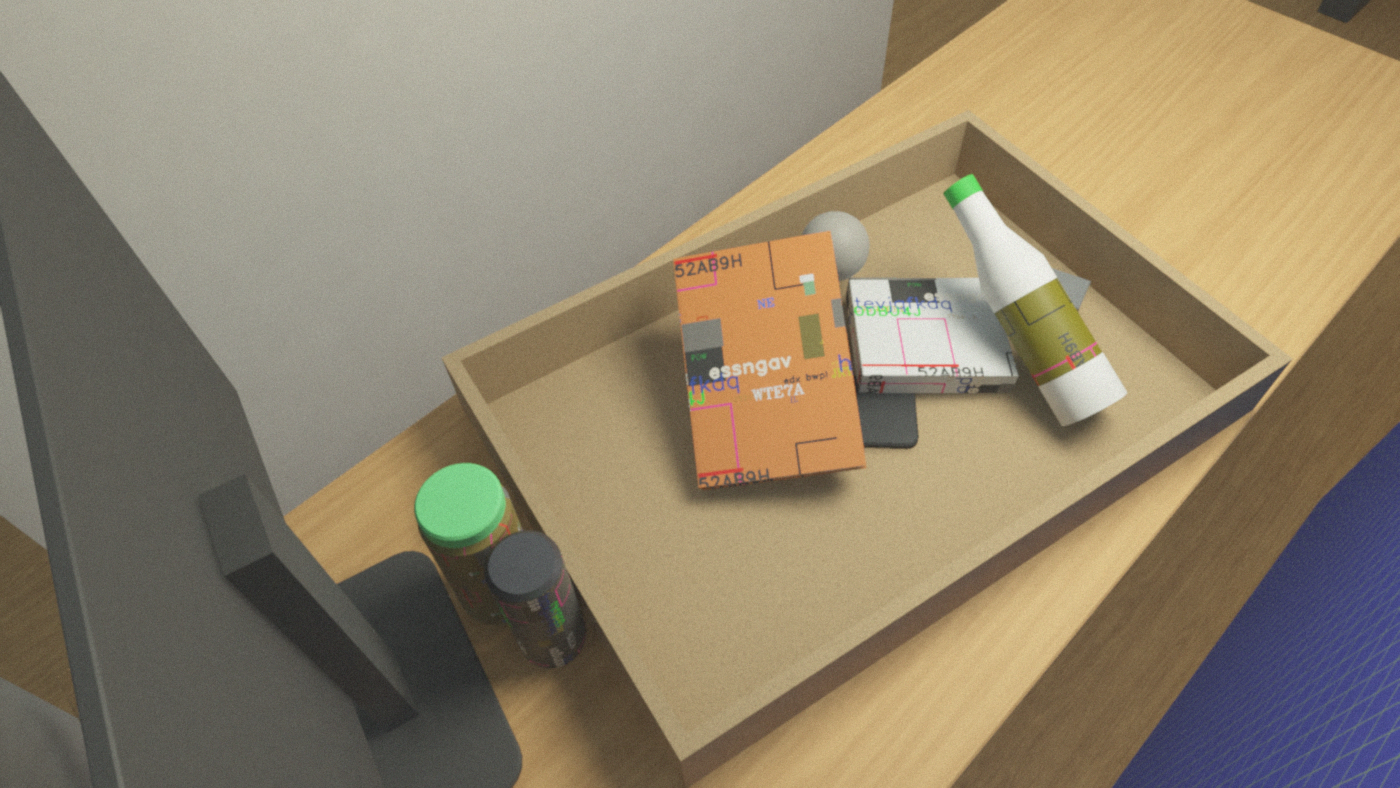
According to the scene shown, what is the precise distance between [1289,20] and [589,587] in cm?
114.8

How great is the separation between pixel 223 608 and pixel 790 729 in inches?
16.08

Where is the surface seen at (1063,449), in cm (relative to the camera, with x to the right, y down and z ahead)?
(31.9, 4.9, 81.9)

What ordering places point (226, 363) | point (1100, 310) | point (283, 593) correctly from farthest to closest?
point (226, 363)
point (1100, 310)
point (283, 593)

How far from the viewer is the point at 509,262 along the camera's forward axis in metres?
1.32

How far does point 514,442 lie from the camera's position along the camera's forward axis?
84.3 centimetres

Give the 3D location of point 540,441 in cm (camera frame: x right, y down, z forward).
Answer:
(-14.4, 4.3, 84.3)

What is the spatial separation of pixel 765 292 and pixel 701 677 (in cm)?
32.2

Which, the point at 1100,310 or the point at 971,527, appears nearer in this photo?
the point at 971,527

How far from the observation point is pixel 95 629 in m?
0.30

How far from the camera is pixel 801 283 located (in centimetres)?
80.0

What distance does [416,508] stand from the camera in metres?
0.64

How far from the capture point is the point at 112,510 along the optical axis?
1.203 ft

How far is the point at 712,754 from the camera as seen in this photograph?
639 mm

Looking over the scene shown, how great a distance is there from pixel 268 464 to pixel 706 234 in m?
0.70

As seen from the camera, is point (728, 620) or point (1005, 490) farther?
point (1005, 490)

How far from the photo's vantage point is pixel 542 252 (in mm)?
1360

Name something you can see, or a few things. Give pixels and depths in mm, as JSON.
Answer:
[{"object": "can", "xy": [536, 598], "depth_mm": 618}, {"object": "box", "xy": [927, 337], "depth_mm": 855}]
